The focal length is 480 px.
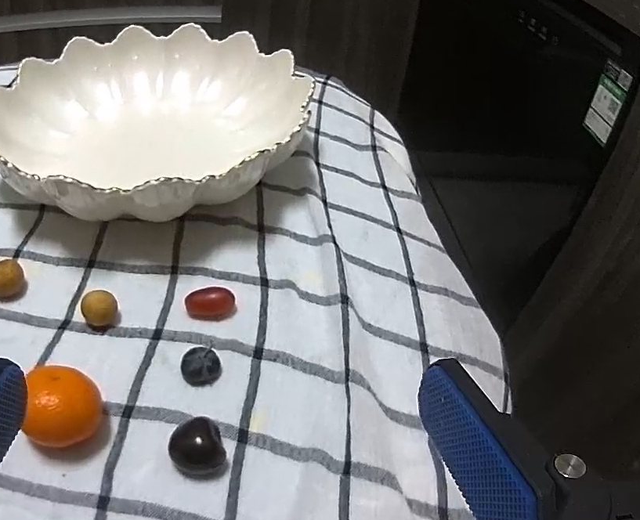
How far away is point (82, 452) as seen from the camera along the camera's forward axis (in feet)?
0.695

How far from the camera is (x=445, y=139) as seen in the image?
0.858 m

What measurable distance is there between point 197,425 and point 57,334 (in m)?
0.113

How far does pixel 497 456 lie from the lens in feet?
0.265

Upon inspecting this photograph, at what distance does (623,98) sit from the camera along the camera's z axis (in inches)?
15.94

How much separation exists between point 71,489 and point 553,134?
0.597m

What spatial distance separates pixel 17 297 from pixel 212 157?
20.2 centimetres

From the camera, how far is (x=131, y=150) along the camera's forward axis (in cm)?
39.0

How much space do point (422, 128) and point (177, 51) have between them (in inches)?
24.19

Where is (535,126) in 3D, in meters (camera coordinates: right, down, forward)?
(0.290, -0.165, 0.574)

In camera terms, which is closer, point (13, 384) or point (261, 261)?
point (13, 384)

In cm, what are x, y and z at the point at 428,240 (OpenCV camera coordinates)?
(8.3, -1.3, 36.4)

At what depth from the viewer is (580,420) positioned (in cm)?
47.5

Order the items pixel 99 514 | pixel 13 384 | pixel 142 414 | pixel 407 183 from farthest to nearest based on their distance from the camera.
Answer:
pixel 407 183, pixel 142 414, pixel 99 514, pixel 13 384

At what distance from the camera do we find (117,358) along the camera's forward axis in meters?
0.257

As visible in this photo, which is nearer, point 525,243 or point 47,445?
point 47,445

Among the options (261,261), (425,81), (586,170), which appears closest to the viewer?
(261,261)

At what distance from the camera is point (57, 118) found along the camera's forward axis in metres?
0.394

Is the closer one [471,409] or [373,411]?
[471,409]

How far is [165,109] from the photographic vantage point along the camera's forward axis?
0.446 m

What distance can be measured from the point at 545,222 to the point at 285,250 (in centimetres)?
39.9

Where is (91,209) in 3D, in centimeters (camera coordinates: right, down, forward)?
(-14.7, -3.1, 28.5)

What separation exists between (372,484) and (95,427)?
13.5 cm
